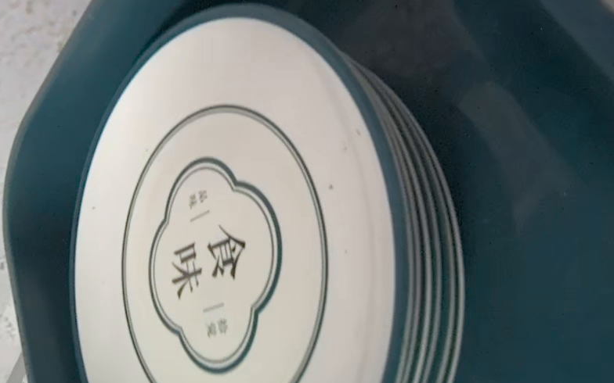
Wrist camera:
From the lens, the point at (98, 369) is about 233 millimetres away.
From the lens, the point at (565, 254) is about 170 millimetres away.
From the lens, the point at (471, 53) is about 188 millimetres away.
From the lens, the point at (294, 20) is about 175 millimetres away.
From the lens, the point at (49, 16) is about 281 millimetres away.
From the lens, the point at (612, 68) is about 106 millimetres away.
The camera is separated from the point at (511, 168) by 180 millimetres.
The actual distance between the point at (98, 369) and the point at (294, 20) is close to 169 millimetres.
